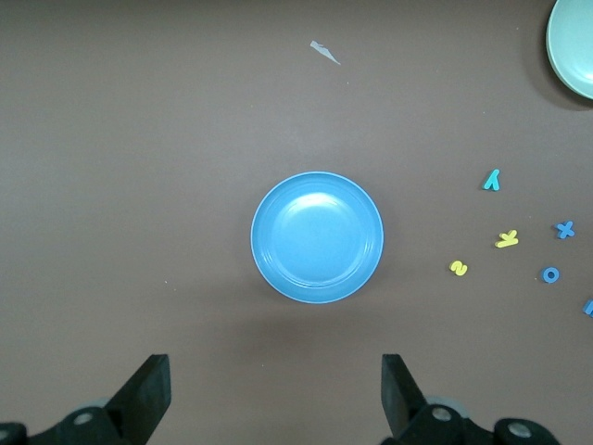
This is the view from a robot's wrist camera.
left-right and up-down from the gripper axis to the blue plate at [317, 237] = Right: 37 mm, up: 11 mm.
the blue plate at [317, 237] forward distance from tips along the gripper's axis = 390 mm.
